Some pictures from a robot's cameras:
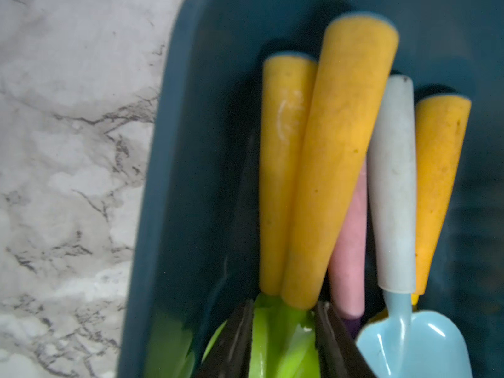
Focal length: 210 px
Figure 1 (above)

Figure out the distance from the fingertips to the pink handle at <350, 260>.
about 38 millimeters
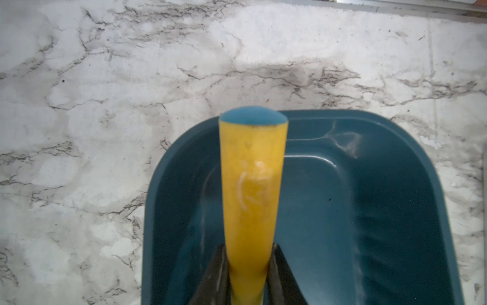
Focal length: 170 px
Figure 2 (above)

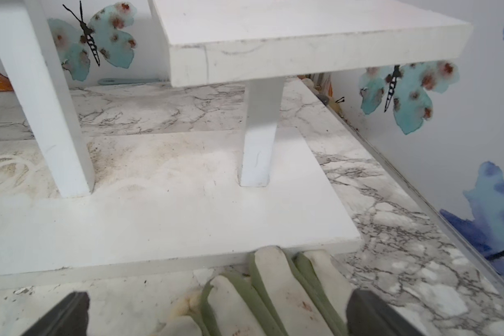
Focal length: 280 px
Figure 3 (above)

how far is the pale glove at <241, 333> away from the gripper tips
about 83 millimeters
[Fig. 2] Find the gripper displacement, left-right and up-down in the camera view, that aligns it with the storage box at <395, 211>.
right: 103 millimeters, up: 4 millimeters
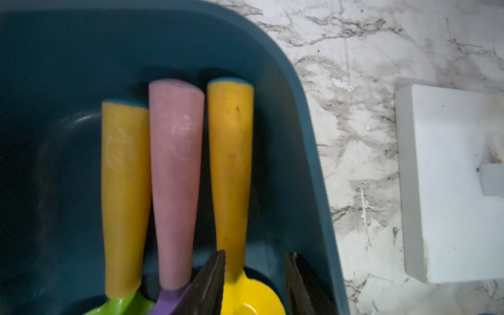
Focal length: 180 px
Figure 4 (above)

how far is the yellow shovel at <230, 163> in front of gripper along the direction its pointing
about 24 millimeters
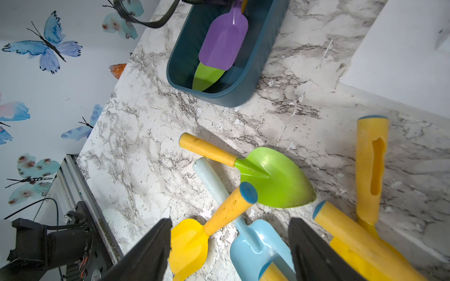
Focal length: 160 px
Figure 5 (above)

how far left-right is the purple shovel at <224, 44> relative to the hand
left: 6 millimeters
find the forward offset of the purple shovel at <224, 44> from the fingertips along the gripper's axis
about 282 millimeters
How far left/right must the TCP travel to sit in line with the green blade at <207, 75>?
left: 39 millimeters
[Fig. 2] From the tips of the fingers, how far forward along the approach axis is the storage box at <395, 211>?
about 26 millimeters
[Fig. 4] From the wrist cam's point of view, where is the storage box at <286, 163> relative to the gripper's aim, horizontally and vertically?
right: 17 millimeters, up: 45 millimeters
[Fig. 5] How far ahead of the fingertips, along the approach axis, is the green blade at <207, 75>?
about 260 millimeters
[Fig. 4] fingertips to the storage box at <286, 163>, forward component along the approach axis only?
about 19 millimeters
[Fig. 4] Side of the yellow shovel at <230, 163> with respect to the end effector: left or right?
left
